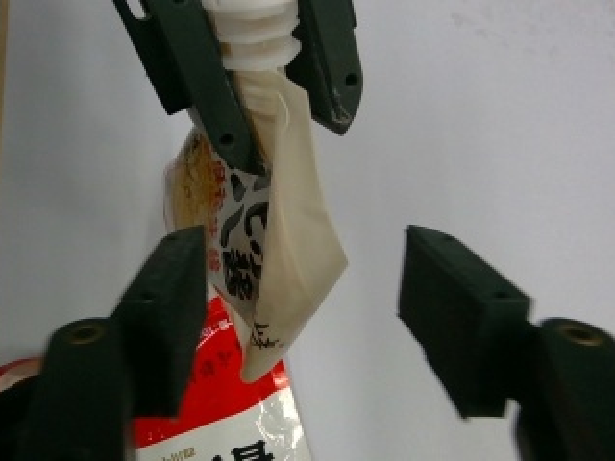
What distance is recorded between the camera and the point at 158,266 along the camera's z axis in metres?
0.08

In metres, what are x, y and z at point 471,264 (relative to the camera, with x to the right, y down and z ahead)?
(0.031, 0.006, 0.082)

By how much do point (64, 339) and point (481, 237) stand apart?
300mm

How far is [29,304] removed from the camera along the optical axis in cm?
21.8

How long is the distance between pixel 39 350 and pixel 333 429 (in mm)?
177

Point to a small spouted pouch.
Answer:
[271, 260]

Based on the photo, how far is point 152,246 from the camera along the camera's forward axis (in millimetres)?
243

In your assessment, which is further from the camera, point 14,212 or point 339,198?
point 339,198

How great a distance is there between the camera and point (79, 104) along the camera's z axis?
24.2 cm

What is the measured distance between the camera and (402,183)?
301mm

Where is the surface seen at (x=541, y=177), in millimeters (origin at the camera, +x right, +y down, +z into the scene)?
(180, -41, 340)

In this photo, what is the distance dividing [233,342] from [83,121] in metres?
0.16

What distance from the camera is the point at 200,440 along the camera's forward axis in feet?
0.73

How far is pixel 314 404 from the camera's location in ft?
0.85

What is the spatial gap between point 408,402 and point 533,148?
218mm

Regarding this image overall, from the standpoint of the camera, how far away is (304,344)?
10.32 inches

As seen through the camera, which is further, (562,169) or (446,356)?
(562,169)

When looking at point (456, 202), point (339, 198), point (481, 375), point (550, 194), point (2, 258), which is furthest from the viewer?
point (550, 194)
